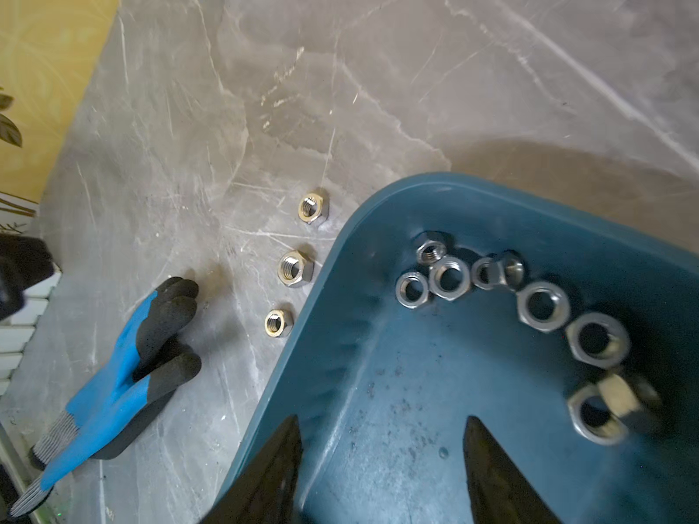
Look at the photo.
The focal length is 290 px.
Estimate the true distance between the spot at <134, 434> and the spot at <72, 236>.
Answer:
268 millimetres
Can you tell how far the spot at <475, 377> is from the camera?
Answer:
165 millimetres
Say the depth of the spot at <49, 233>.
Answer:
433 millimetres
What depth would a depth sensor at the camera report for the spot at <134, 434>?
Answer:
277 millimetres
How far is the spot at <606, 235> from where the picture was taken?
Answer:
97 millimetres
